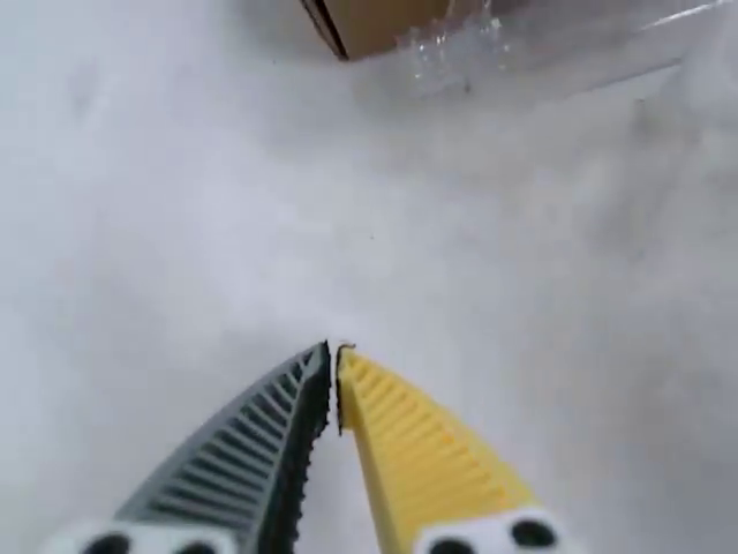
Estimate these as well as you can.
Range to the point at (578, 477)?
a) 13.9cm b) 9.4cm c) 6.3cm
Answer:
a
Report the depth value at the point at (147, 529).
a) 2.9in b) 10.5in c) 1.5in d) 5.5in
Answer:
a
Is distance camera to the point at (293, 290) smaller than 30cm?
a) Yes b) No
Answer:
a
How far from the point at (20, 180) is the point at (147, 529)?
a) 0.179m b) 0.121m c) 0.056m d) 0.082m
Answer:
a
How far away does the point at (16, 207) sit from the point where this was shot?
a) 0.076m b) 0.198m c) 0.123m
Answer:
b
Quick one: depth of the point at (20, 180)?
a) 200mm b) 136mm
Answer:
a
